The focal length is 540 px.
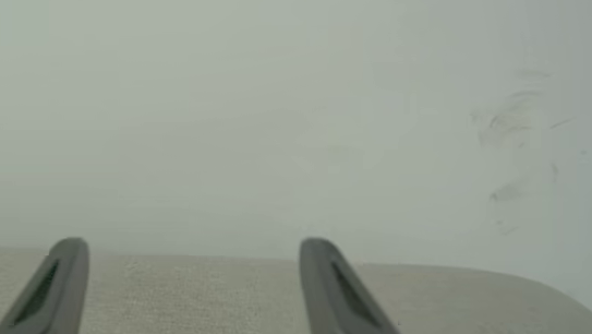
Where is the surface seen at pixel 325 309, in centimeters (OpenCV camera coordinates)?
(0.5, 2.4, 9.2)

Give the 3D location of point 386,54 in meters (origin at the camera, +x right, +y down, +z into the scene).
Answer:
(0.097, -0.125, 0.650)

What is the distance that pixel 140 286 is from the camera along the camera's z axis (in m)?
0.418

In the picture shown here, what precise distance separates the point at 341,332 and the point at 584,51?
688 mm

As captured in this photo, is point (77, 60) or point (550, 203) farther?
point (550, 203)

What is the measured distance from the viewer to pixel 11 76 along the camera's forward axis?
59.1 centimetres

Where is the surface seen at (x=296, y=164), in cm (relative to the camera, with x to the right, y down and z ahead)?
(-0.2, -0.3, 66.5)

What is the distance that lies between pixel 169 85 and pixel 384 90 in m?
0.247

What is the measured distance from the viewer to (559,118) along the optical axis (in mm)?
698

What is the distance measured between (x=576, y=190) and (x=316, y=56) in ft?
1.184

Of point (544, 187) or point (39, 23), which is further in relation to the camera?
point (544, 187)

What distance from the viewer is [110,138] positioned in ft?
2.049

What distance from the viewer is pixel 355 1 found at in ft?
2.070

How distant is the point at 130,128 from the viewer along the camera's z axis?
62.6cm

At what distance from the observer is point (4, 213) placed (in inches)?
24.68

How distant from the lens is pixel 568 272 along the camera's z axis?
753mm

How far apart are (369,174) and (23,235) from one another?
443mm

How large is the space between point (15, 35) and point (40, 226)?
234 millimetres

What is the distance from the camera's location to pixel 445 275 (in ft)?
1.705

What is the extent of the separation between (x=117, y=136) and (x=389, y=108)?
1.057 feet

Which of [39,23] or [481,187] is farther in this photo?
[481,187]
